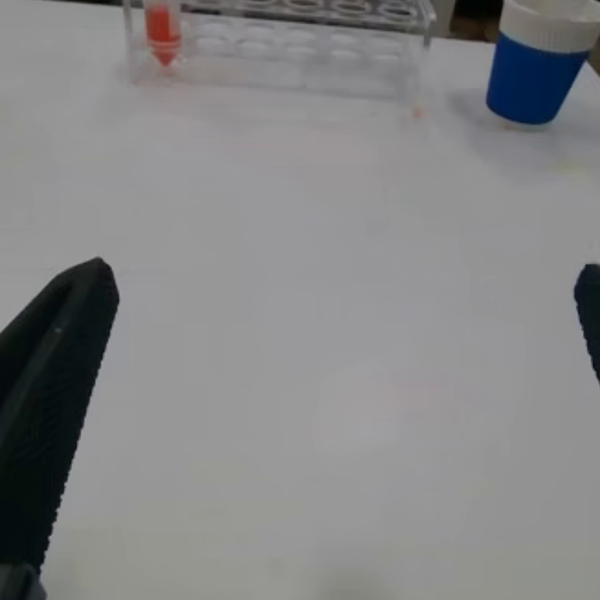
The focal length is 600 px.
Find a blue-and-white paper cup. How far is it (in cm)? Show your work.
Pixel: (545, 43)
Opposite edges: (528, 127), (555, 16)
Size in pixels = √((555 - 528)² + (127 - 16)²) = 114 px
Physical size ≈ 8.7 cm
Distance from the camera = focal length · physical size / size in pixels = 600 · 8.7 / 114 = 45.8 cm
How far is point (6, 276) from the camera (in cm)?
32.1
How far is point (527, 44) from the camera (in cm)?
43.9
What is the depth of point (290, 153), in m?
0.44
